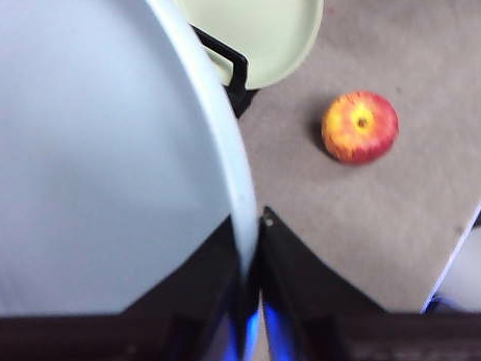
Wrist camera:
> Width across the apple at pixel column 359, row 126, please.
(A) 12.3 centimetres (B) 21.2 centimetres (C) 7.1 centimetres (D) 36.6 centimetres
C
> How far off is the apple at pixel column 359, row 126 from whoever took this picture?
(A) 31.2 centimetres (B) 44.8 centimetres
B
